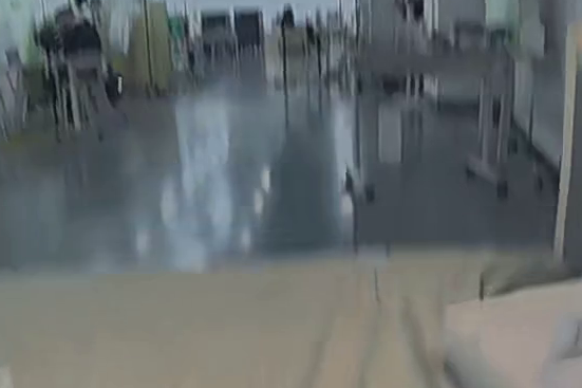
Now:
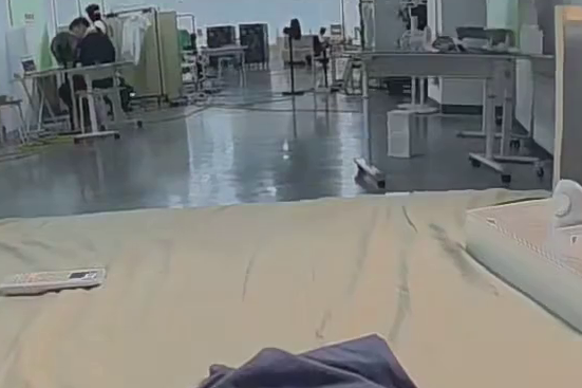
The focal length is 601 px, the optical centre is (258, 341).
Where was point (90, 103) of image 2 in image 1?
[73, 96]
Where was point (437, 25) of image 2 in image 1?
[434, 19]
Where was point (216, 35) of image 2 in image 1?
[210, 20]
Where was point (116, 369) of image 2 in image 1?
out of view
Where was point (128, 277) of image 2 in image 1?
out of view
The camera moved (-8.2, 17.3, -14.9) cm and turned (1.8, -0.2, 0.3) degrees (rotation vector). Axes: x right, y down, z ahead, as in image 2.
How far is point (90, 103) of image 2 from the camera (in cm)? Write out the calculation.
In image 1: (73, 96)
Lens distortion: too large to triangulate
Estimated depth ≈ 561.0 cm
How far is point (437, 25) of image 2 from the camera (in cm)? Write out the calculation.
In image 1: (434, 19)
Lens distortion: too large to triangulate
Estimated depth ≈ 518.1 cm
